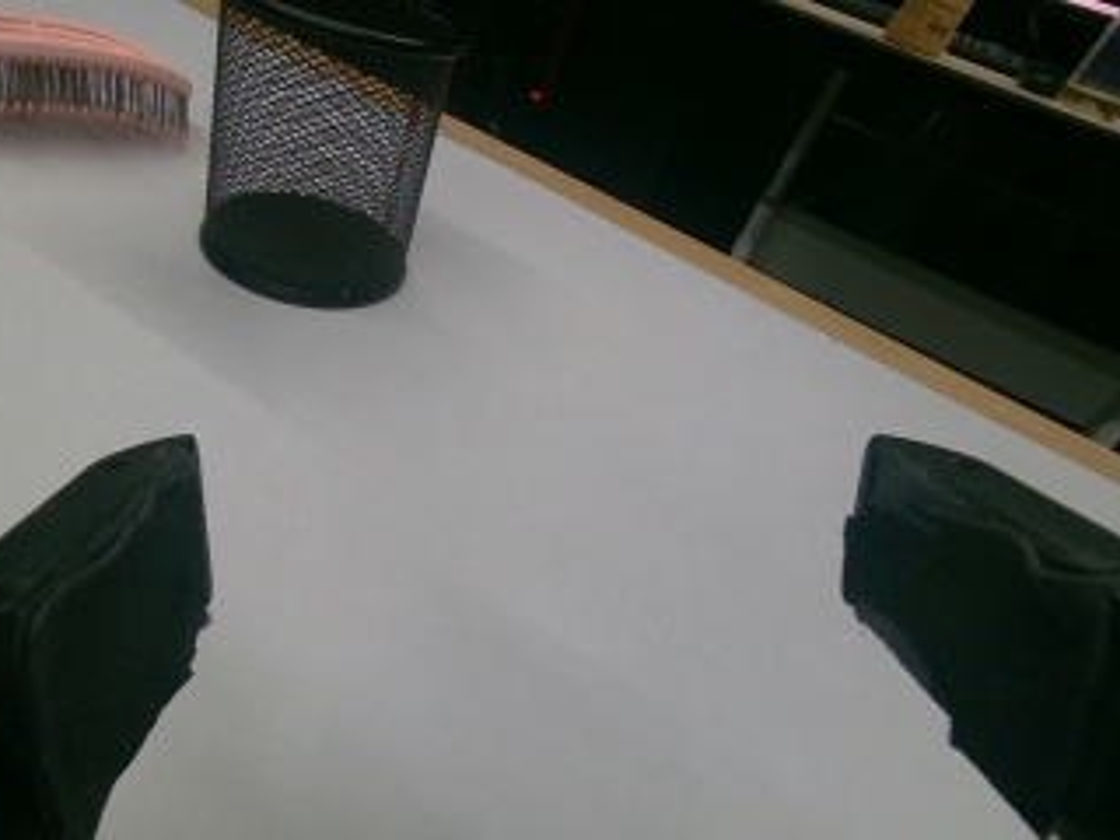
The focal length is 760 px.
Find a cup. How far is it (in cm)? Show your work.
Location: (323, 148)
Edges: (211, 141), (428, 159)
Span in the image = sqrt((428 - 211)^2 + (159 - 141)^2) = 218 px
Real span: about 7.6 cm
Distance = focal length * real span / span in the image = 760 * 7.6 / 218 = 26.5 cm
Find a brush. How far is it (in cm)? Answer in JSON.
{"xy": [26, 71], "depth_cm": 32.1}
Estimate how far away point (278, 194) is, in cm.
25.9
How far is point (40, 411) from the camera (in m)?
0.21
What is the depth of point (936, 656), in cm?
7.8
